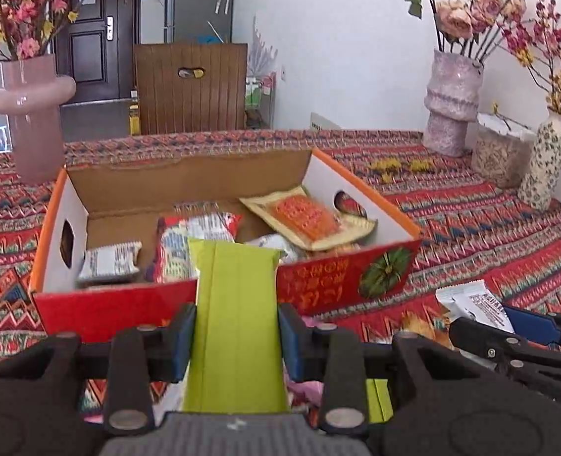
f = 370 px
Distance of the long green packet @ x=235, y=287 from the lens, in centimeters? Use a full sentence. The camera sees the long green packet @ x=235, y=287 at a depth of 15.0cm.
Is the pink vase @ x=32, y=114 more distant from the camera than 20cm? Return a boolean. True
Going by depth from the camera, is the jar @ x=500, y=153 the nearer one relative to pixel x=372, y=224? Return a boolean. False
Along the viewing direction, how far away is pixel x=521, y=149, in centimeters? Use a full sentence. Relative to the camera, pixel x=521, y=149 sits at a depth of 62.6cm.
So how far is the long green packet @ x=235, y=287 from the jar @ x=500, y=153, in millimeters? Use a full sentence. The distance from the long green packet @ x=235, y=287 to the jar @ x=500, y=153 is 701mm.
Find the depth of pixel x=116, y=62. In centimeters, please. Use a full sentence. Seen from the camera, pixel x=116, y=62 lies at a depth of 397.8cm.
